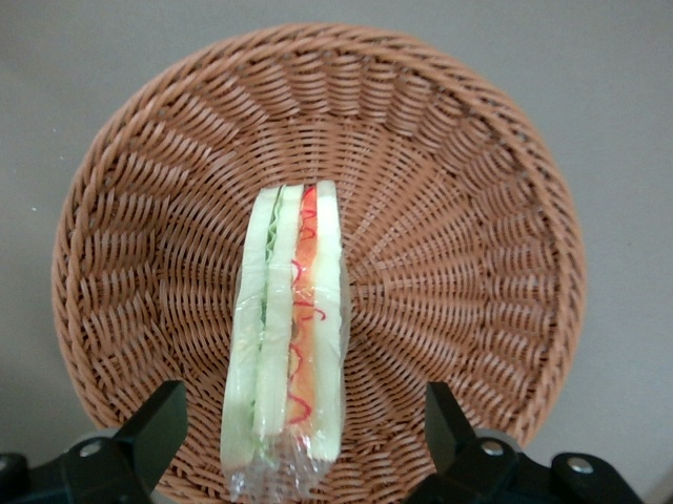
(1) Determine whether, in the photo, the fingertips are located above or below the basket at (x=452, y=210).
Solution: The fingertips appear below the basket at (x=452, y=210) in the photo.
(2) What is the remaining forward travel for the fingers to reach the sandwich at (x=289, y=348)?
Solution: Looks like 0.015 metres.
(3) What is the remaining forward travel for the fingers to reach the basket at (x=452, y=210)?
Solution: Looks like 0.108 metres.
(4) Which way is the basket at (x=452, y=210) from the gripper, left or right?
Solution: Going by the photo, right.
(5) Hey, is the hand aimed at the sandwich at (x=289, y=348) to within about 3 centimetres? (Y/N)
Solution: Y
